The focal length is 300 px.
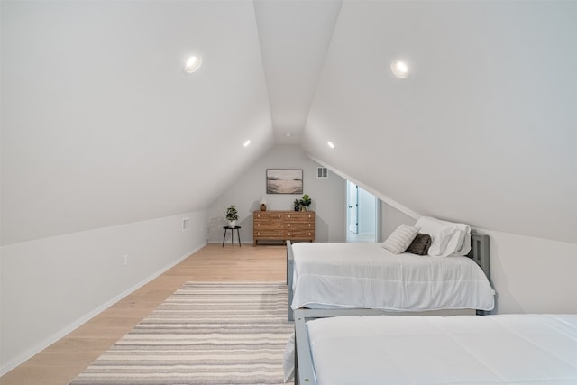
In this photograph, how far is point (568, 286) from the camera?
2094 millimetres

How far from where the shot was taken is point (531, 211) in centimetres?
203

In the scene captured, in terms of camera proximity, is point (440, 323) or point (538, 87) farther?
point (440, 323)

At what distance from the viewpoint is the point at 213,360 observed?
215 centimetres

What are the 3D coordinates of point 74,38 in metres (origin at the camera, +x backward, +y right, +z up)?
(-1.30, -0.92, 0.67)

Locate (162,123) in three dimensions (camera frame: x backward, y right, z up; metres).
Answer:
(-2.42, -1.01, 0.55)

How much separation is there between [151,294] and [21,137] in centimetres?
256

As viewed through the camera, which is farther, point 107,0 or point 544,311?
point 544,311

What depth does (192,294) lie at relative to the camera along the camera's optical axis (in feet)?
11.6

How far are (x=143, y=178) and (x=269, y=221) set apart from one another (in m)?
4.02

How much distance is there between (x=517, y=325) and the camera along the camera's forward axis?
1.46 m

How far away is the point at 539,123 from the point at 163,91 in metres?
2.17

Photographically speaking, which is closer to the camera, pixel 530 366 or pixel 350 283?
pixel 530 366

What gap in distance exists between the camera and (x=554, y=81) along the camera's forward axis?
1187mm

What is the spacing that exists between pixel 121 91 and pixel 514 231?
3.08 metres

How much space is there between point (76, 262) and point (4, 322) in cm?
73

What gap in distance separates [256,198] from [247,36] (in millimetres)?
5118

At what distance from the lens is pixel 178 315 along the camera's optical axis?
2936 millimetres

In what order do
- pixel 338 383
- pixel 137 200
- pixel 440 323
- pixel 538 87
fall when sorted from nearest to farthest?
pixel 338 383, pixel 538 87, pixel 440 323, pixel 137 200

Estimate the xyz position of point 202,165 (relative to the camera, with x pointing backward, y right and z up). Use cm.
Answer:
(-404, -115, 36)

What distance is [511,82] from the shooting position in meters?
1.33

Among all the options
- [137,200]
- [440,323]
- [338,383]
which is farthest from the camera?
[137,200]

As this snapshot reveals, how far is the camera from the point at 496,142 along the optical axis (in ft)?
5.55
